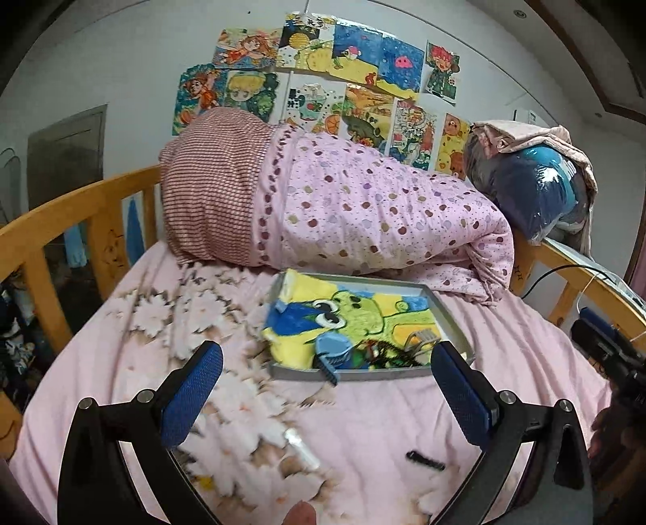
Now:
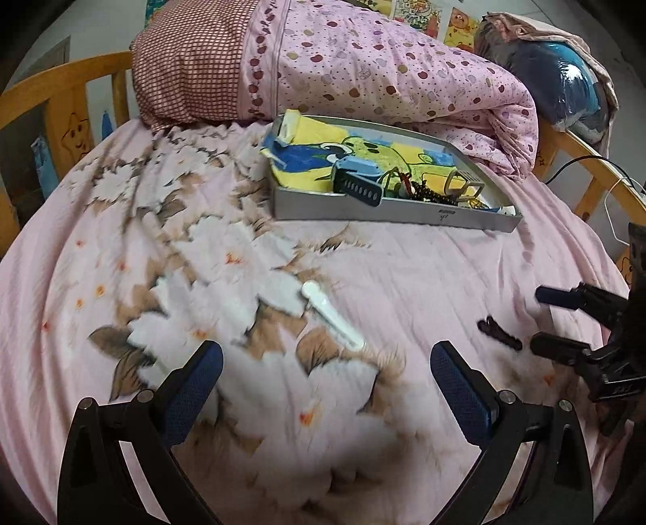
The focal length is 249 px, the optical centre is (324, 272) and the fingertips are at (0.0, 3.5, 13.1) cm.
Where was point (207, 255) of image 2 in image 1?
[227, 402]
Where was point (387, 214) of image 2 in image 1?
[351, 378]
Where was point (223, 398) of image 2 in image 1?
[237, 485]
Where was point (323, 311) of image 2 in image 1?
[296, 446]
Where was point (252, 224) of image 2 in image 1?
[257, 383]
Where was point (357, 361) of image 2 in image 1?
[312, 474]
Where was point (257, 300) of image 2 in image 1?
[258, 436]
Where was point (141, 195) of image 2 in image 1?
[177, 343]
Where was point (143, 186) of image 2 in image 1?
[177, 335]
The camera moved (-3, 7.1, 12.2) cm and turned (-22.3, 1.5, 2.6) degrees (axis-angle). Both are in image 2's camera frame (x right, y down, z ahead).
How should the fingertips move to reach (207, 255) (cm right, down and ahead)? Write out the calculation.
Match in image 1: (227, 402)
Lens distortion: too large to triangulate
Estimated depth ≈ 18.1 cm
Right of the camera ≈ -9.3 cm
Down from the camera ≈ -1.3 cm
Offset = (right, down, depth) − fingertips = (-9.3, -1.3, 18.1) − (0.0, 3.5, 13.1) = (-9.3, -4.8, 5.0) cm
Would closing now pinch that exact spot? no
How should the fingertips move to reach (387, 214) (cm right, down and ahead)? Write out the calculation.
Match in image 1: (351, 378)
Lens distortion: too large to triangulate
Estimated depth ≈ 23.7 cm
Right of the camera ≈ 6.2 cm
Down from the camera ≈ -5.7 cm
Offset = (right, down, depth) − fingertips = (6.2, -5.7, 23.7) − (0.0, 3.5, 13.1) = (6.2, -9.2, 10.6) cm
Would closing now pinch that exact spot? no
